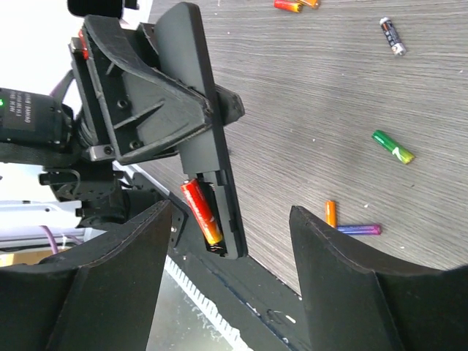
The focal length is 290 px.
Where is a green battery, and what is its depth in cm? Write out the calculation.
Position in the image: (402, 153)
Edge pixels: (374, 132), (410, 160)
Apparent span = √((410 − 374)² + (160 − 132)²) = 46 px
Actual span ≈ 4.2 cm
Depth = focal length × actual span ÷ apparent span = 290 × 4.2 ÷ 46 = 26.5 cm
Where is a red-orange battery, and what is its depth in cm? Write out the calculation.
Position in the image: (191, 188)
Edge pixels: (187, 181), (218, 243)
Apparent span = √((218 − 187)² + (243 − 181)²) = 69 px
Actual span ≈ 4.3 cm
Depth = focal length × actual span ÷ apparent span = 290 × 4.3 ÷ 69 = 18.1 cm
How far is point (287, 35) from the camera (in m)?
0.370
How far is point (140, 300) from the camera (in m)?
0.103
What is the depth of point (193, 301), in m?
0.454
